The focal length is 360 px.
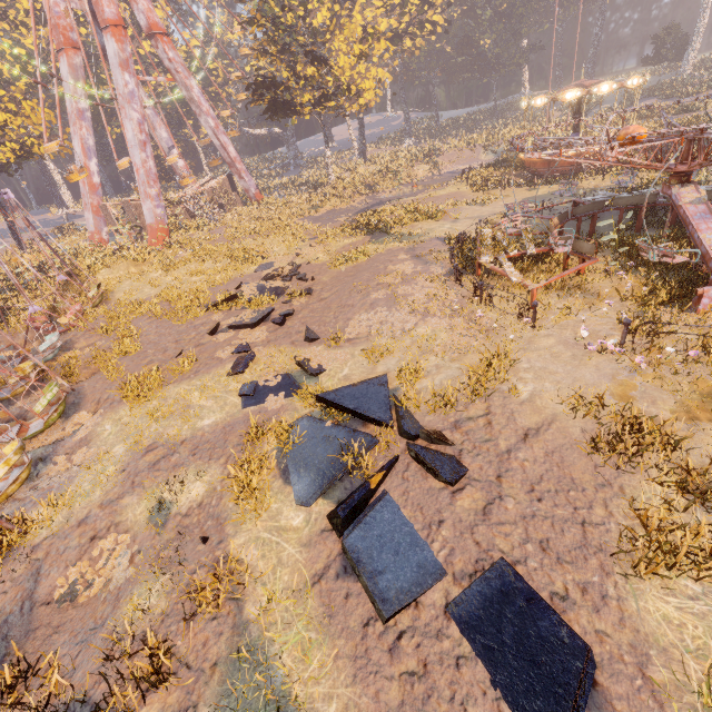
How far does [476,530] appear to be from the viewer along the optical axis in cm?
553

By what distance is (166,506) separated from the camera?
23.2 feet

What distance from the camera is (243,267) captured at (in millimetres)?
20234

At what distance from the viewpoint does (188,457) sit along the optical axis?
26.5 ft

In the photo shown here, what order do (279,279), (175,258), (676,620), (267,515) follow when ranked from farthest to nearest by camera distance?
(175,258), (279,279), (267,515), (676,620)

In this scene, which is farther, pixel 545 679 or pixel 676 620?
pixel 676 620

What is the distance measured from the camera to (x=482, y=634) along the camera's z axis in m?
4.41

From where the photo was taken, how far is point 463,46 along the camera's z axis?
55.2m

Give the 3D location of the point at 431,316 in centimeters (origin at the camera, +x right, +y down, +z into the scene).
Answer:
(231, -122, 1097)

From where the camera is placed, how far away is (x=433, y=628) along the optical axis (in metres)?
4.57

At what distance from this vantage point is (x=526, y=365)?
26.9 ft

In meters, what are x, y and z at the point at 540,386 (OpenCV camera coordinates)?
(3.89, 0.65, 7.52)

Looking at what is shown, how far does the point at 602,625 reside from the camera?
4.29 m

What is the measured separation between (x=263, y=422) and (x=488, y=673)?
595cm

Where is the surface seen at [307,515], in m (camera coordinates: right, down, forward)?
(-0.85, 2.81, 6.28)

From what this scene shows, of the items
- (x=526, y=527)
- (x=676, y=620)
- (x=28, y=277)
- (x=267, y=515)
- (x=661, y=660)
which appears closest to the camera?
(x=661, y=660)

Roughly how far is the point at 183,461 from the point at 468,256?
11.9m

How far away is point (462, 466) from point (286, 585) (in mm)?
3529

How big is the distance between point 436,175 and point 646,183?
25807 millimetres

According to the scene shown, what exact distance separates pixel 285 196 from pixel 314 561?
43.0 meters

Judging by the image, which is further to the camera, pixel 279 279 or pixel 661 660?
pixel 279 279

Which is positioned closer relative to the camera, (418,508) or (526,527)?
(526,527)

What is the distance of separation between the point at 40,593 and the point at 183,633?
3125mm
